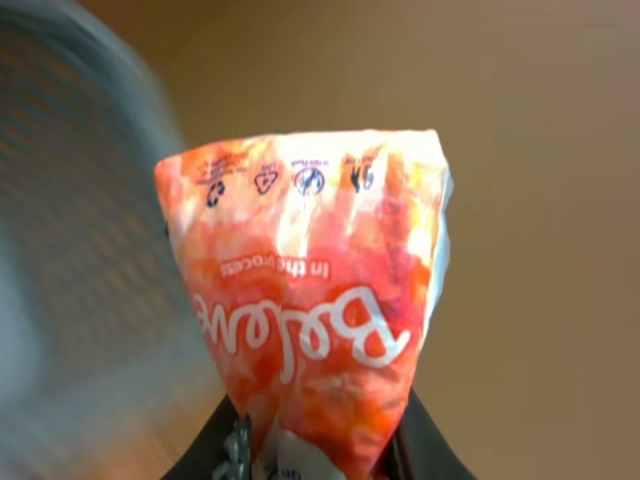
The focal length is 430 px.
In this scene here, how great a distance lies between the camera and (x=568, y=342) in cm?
51.5

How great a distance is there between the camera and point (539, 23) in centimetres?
45.8

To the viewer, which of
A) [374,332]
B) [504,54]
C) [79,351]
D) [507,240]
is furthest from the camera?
[507,240]

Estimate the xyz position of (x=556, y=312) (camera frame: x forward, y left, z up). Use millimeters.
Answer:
(513, -284, -87)

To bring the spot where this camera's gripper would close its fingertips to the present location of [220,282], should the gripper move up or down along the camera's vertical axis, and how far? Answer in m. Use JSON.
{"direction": "up", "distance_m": 0.027}

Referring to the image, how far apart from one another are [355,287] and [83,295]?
42.9cm

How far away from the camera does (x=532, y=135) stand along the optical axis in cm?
48.5

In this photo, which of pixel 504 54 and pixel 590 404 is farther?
pixel 590 404

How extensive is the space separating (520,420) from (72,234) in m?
0.566

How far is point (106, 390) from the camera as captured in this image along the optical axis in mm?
418

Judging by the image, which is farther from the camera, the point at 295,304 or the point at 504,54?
the point at 504,54

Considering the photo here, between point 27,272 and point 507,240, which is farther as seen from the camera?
point 507,240

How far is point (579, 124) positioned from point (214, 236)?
0.510 metres

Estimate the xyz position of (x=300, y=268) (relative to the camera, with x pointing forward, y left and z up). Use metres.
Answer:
(0.068, 0.003, -0.005)

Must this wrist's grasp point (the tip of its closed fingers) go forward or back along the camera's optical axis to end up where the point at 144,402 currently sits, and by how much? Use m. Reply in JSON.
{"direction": "forward", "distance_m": 0.329}

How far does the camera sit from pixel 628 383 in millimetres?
499

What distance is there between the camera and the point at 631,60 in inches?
17.05

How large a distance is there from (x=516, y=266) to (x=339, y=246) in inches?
20.02

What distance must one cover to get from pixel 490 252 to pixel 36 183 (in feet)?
1.620

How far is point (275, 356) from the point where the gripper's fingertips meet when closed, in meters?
0.031

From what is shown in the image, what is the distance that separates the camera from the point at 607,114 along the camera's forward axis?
45.3 centimetres

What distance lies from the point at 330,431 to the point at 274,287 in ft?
0.079

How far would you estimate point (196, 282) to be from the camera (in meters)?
0.076

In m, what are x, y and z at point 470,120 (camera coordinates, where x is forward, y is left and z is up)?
(0.499, -0.174, 0.138)

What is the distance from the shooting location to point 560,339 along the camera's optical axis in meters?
0.517

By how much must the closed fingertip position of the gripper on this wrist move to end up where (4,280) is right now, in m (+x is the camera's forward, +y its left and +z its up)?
(0.324, 0.307, -0.006)

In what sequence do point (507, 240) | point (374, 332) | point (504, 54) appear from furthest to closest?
point (507, 240)
point (504, 54)
point (374, 332)
